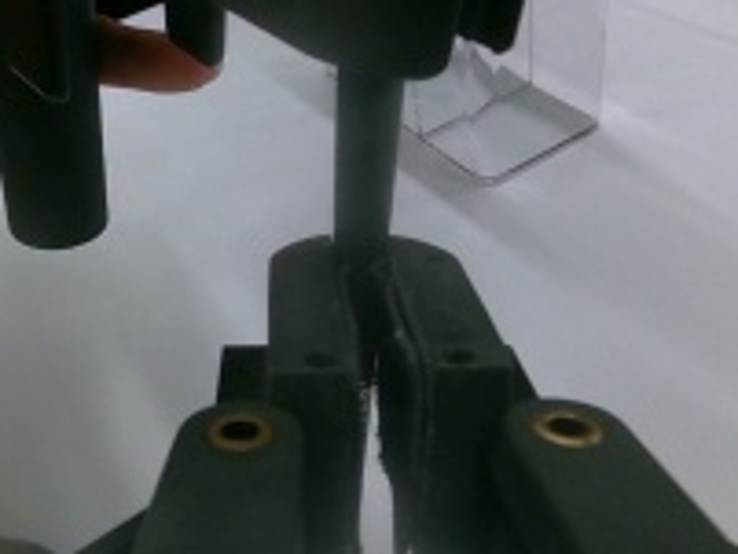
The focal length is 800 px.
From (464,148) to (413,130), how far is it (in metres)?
0.03

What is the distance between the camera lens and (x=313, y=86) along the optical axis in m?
0.38

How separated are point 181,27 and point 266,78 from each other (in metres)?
0.24

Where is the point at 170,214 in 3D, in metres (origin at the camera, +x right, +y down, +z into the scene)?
(-0.082, -0.026, 0.324)

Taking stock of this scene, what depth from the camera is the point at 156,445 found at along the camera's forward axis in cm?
24.1

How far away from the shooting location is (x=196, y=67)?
180 mm

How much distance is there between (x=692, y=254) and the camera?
0.27 metres

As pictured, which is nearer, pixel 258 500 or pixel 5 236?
pixel 258 500

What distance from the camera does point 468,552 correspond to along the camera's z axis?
0.260 feet

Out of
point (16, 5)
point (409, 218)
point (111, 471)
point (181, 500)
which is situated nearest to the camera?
point (181, 500)

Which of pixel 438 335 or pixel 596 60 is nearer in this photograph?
pixel 438 335

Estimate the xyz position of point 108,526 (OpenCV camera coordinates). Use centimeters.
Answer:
(-7.5, 7.2, 22.3)

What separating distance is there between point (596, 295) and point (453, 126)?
88 mm

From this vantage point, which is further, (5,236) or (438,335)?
(5,236)

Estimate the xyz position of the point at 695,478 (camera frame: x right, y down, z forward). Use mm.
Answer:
(82, 51, 212)

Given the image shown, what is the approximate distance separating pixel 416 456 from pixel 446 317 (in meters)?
0.01

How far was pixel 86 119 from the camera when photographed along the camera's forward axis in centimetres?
17.0

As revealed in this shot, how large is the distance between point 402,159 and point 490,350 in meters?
0.26

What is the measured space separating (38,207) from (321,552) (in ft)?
0.43

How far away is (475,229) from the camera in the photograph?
291mm

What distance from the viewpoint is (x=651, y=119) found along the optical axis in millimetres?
322

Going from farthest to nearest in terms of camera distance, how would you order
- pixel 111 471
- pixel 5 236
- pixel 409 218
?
pixel 5 236
pixel 409 218
pixel 111 471

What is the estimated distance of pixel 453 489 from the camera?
0.08 m
